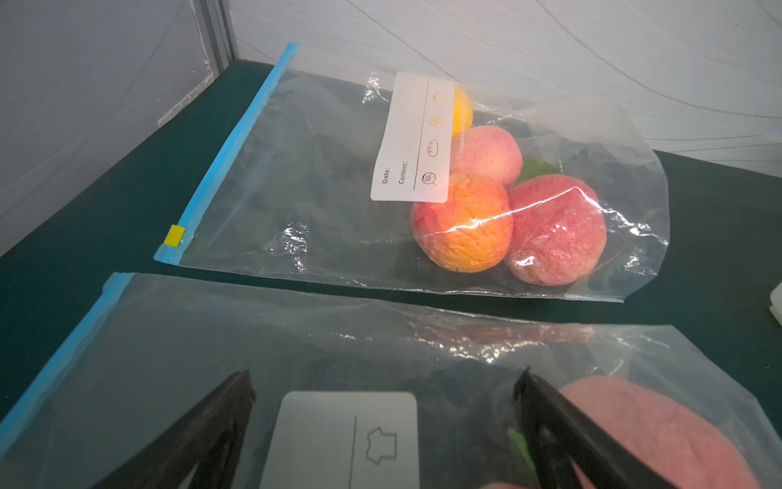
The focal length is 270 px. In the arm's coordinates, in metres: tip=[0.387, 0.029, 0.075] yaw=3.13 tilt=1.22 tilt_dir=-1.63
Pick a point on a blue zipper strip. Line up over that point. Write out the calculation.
Blue zipper strip: pixel (62, 363)
Spot straight below the gripper: (372, 426)
Error right in the picture ≈ -0.156 m
Error up in the picture ≈ 0.021 m
Picture right, in the arm's axes = (cos(yaw), sin(yaw)) = (cos(3.13), sin(3.13)) = (-1.000, 0.012)
Picture up, in the arm's axes = (-sin(yaw), cos(yaw)) = (-0.012, -1.000)
Move = error right · picture right + error up · picture up = -0.156 · (-1.000, 0.012) + 0.021 · (-0.012, -1.000) = (0.156, -0.023) m
New position = tip + move = (0.387, 0.029) + (0.156, -0.023) = (0.543, 0.006) m
Length of the move = √(0.156² + (-0.023)²) = 0.158 m
Lined up already (within 0.02 m)? 0.158 ≥ 0.02, so no
